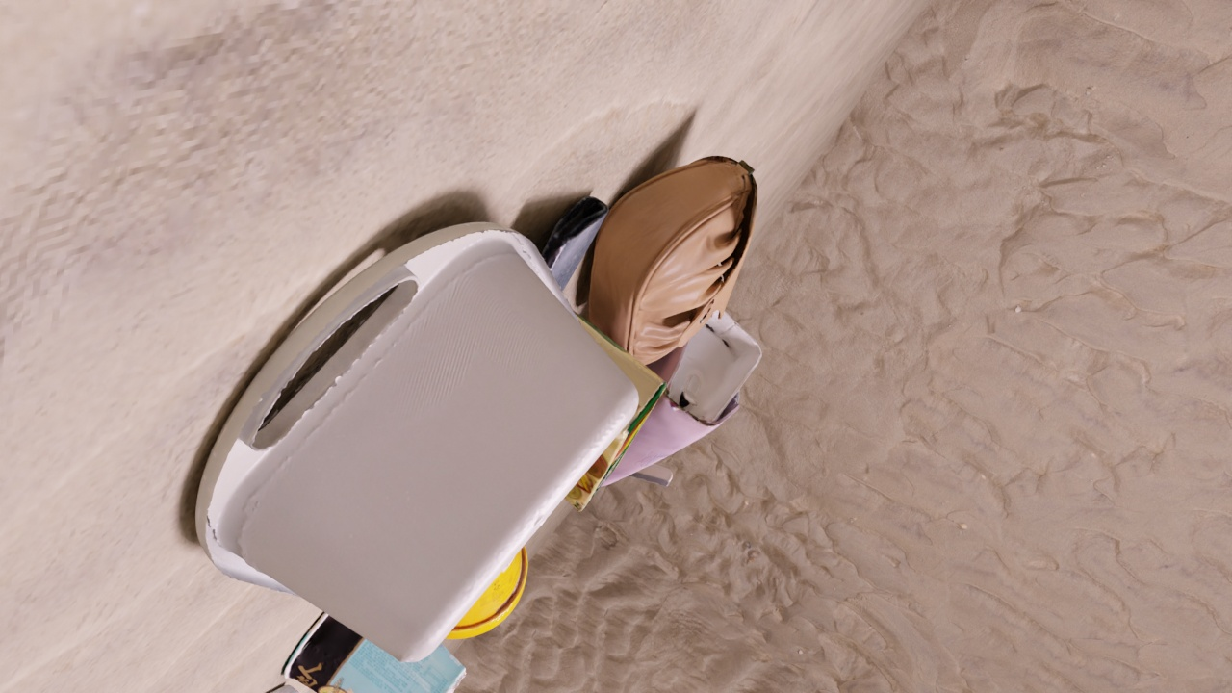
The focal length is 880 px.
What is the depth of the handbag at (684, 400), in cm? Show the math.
Edges: (715, 313), (610, 484)
Actual size ≈ 20.8 cm
Size in the image = sqrt((715 - 610)^2 + (484 - 313)^2) = 201 px
Depth = focal length * actual size / size in the image = 880 * 20.8 / 201 = 91.1 cm
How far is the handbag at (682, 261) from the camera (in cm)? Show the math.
Edges: (719, 156), (644, 364)
Actual size ≈ 18.7 cm
Size in the image = sqrt((719 - 644)^2 + (364 - 156)^2) = 221 px
Depth = focal length * actual size / size in the image = 880 * 18.7 / 221 = 74.5 cm
